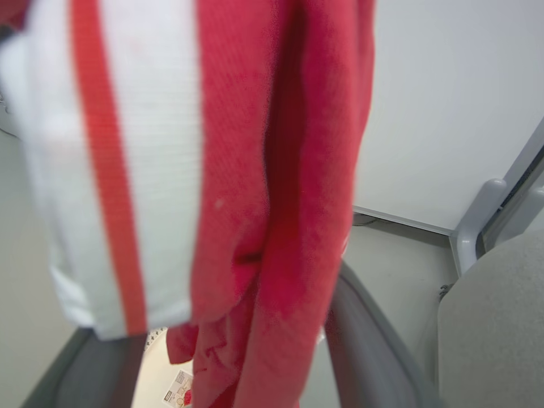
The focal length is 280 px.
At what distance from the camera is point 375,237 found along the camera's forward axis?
788 millimetres

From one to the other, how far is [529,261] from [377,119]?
0.37 metres

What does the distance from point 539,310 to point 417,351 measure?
314 millimetres

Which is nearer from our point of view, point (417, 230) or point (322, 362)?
point (322, 362)

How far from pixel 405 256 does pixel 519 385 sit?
19.10 inches

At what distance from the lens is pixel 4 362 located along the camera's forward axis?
0.46 m

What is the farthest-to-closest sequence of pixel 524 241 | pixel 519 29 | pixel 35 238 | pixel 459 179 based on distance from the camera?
pixel 35 238
pixel 459 179
pixel 519 29
pixel 524 241

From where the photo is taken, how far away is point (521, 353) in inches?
11.27

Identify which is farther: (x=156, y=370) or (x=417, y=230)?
(x=417, y=230)

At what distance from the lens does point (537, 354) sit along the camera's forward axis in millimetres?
272

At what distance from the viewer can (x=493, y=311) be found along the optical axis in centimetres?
35.3

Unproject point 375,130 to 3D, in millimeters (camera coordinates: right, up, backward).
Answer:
(222, 159, -621)

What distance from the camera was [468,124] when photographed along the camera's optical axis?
0.56 m

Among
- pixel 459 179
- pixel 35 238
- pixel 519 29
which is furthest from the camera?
pixel 35 238

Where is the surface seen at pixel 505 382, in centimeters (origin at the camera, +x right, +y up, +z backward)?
(23.5, -17.9, -28.8)

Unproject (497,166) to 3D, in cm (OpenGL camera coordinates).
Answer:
(45.2, 7.6, -58.8)

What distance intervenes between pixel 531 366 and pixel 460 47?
1.573 ft

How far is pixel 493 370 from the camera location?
0.31 m

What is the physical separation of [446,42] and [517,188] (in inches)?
13.57

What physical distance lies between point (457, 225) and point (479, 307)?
369 millimetres

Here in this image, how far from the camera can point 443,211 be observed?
68.7cm

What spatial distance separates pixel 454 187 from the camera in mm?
643

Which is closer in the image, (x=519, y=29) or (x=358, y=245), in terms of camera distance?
(x=519, y=29)
